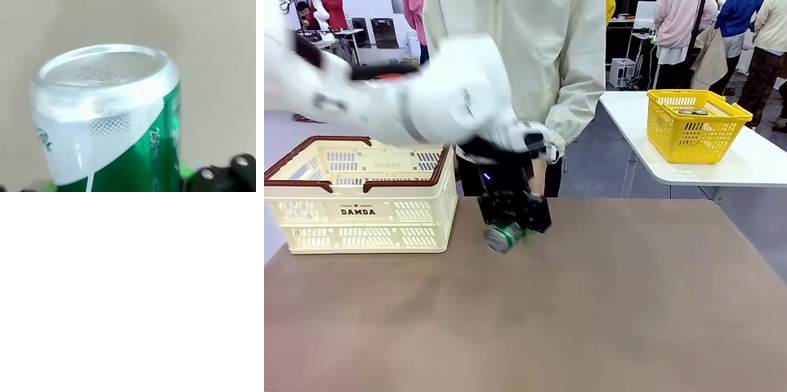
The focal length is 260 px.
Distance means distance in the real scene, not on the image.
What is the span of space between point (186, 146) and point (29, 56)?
0.173 meters

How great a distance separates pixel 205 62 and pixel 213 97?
0.038 metres

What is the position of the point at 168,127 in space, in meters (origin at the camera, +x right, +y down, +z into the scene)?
(0.015, 0.012, 0.097)

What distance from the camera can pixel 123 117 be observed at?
8.6cm

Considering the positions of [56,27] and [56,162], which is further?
[56,27]

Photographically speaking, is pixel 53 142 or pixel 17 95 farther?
pixel 17 95

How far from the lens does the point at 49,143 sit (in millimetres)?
94

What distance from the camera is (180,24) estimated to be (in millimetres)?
211

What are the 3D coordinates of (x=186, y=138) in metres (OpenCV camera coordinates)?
(0.059, 0.042, 0.256)

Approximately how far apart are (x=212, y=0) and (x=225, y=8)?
1.5 centimetres

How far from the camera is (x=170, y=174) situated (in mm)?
103

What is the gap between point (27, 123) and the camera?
209 millimetres

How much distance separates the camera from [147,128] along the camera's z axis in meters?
0.090

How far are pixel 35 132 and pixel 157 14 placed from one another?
0.142 metres

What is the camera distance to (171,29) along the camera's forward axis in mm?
211

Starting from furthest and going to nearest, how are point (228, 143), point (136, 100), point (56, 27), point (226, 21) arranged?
1. point (228, 143)
2. point (226, 21)
3. point (56, 27)
4. point (136, 100)

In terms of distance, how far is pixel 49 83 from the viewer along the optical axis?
0.298 ft

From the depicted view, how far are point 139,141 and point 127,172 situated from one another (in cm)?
1.3

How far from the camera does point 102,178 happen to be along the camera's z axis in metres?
0.093

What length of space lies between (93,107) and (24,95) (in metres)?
0.137

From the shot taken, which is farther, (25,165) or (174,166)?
(25,165)

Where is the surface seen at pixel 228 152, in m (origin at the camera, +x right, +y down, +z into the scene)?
(0.115, 0.064, 0.279)

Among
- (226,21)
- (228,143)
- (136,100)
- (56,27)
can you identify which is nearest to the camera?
(136,100)
